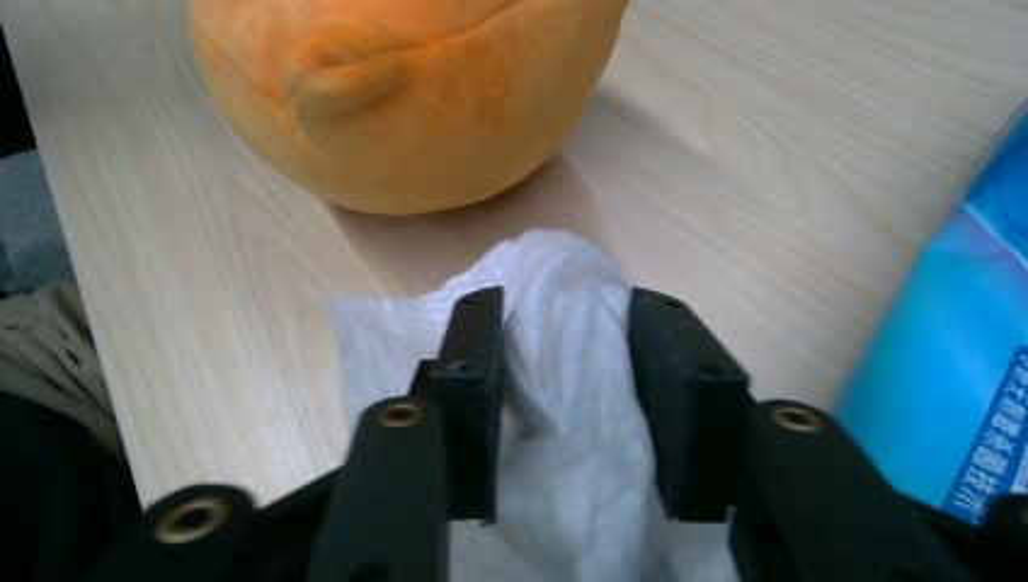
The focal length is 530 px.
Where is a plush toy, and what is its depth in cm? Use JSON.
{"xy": [406, 100], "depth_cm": 13.1}
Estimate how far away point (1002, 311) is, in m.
0.10
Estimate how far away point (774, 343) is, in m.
0.16
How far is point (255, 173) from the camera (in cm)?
23.3
